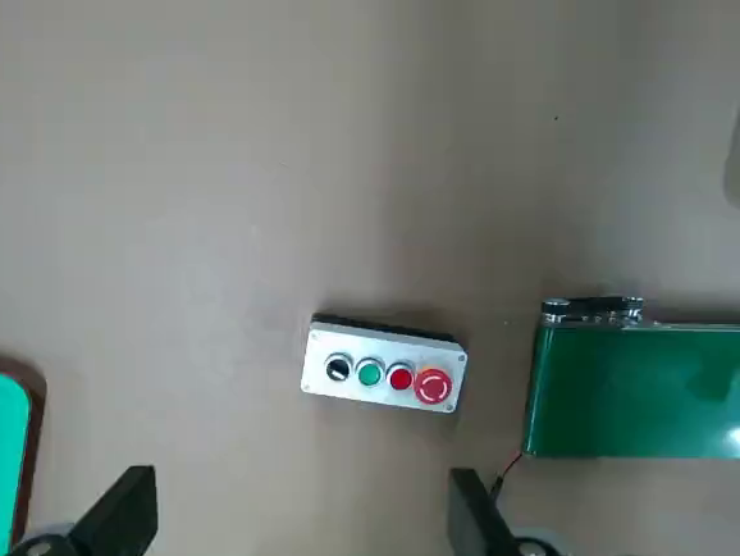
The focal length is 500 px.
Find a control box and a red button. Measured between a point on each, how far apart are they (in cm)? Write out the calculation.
Control box: pixel (365, 361), depth ≈ 51.9 cm
Red button: pixel (434, 384), depth ≈ 51.0 cm
Offset across the image ≈ 7.4 cm
Depth offset = 51.9 − 51.0 = 0.9 cm
Straight-line distance = √(offset across the image² + depth offset²) = √(7.4² + 0.9²) = 7.5 cm
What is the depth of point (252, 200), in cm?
54.7
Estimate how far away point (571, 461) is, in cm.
63.4
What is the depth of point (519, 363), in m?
0.599
